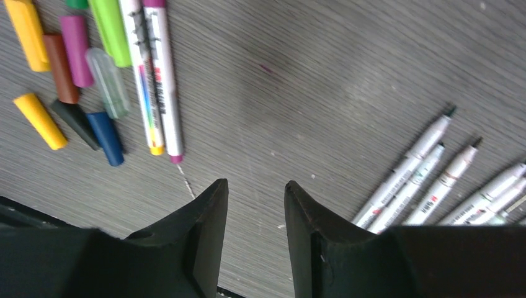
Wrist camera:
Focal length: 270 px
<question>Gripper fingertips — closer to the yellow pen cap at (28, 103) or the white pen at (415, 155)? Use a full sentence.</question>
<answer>Comparing distances from the fingertips to the yellow pen cap at (28, 103) and to the white pen at (415, 155), the shorter one belongs to the white pen.</answer>
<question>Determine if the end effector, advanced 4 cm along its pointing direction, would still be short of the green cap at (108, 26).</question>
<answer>Yes</answer>
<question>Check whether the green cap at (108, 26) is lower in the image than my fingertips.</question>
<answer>No.</answer>
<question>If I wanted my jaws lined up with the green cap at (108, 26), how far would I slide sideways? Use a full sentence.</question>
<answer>Seen from the wrist camera, the green cap at (108, 26) is offset from the fingertips by 8.1 cm to the left.</answer>
